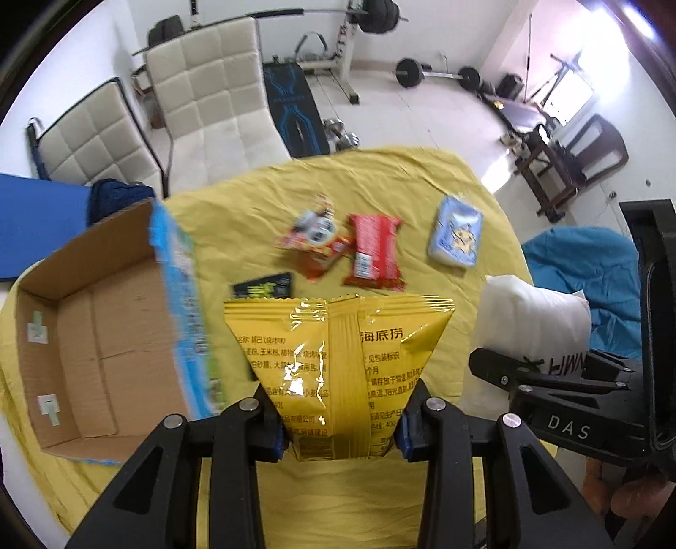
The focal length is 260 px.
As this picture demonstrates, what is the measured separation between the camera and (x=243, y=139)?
74.3cm

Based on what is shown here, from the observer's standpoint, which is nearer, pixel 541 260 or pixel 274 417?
pixel 274 417

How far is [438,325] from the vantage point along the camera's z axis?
0.077 m

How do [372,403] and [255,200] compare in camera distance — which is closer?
[372,403]

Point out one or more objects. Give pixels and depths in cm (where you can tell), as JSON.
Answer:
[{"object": "open cardboard box", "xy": [97, 338]}, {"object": "red snack pack", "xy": [374, 258], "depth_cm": 31.5}, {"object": "yellow snack bag", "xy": [338, 363], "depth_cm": 7.4}, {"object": "blue mat", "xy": [38, 228]}, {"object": "panda snack bag", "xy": [315, 235], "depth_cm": 29.2}, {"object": "yellow-clothed table", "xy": [262, 199], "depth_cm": 33.2}]

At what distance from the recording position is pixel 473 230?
339mm

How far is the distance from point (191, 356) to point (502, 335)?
243 mm

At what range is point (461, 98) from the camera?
1727mm

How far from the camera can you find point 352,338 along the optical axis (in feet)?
0.251

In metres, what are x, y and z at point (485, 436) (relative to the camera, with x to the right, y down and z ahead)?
(0.046, 0.047, 0.062)

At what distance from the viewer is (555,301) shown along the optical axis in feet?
0.351

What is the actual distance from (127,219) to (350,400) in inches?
11.58

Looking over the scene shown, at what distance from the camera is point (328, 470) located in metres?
0.261

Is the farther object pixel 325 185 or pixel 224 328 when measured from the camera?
pixel 325 185

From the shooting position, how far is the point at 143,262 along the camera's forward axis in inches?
11.29

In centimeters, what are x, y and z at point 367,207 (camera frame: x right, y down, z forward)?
(4.1, -11.4, 35.7)

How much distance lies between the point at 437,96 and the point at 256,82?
176.3cm

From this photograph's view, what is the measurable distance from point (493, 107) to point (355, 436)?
113.01 inches
